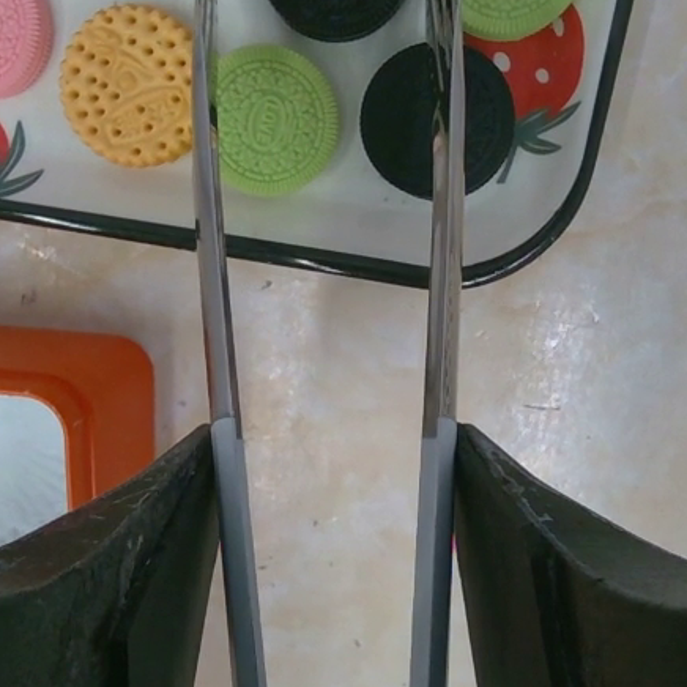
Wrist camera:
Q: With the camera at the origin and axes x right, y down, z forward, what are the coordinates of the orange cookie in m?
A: (-0.071, -0.084, 0.209)
